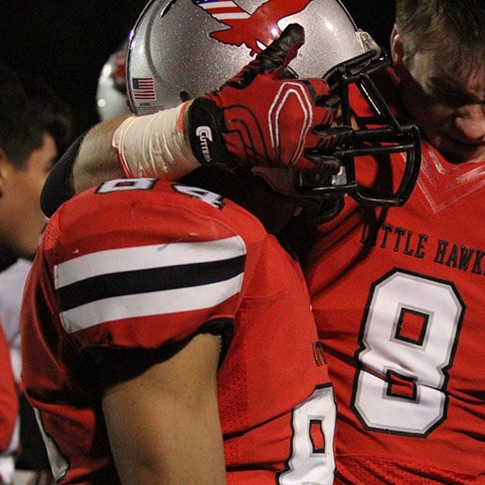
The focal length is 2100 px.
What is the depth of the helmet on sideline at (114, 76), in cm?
496.9
